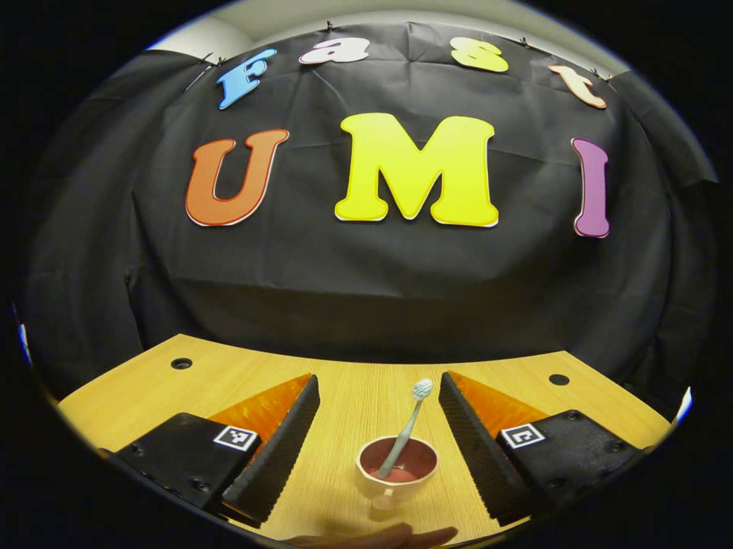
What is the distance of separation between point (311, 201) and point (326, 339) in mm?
333

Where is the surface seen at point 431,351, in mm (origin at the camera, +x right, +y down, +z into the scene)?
(141, 194, 499)

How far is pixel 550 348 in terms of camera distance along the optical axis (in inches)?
19.15

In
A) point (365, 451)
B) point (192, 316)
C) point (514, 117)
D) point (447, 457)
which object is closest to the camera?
point (365, 451)

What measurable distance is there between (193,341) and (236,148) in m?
0.566

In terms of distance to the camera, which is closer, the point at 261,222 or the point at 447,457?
the point at 447,457

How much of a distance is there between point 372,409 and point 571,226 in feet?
2.032

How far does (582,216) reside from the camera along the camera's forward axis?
0.402 metres

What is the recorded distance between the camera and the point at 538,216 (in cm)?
43.4

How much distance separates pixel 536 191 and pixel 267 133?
2.149ft

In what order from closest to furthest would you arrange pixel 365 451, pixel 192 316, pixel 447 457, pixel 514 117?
1. pixel 365 451
2. pixel 447 457
3. pixel 514 117
4. pixel 192 316

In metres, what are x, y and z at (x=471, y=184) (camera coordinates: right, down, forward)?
(0.217, -0.216, 0.447)

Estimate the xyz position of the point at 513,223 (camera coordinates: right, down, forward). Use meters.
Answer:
(0.313, -0.129, 0.446)

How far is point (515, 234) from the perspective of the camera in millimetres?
447

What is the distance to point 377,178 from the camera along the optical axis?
18.14 inches

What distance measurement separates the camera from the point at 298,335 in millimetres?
511

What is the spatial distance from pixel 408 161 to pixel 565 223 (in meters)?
0.402

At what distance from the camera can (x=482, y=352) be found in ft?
1.619

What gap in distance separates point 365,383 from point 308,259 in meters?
0.295

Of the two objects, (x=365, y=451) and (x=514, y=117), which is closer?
(x=365, y=451)

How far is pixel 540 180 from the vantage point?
16.51 inches

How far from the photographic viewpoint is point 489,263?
1.497ft
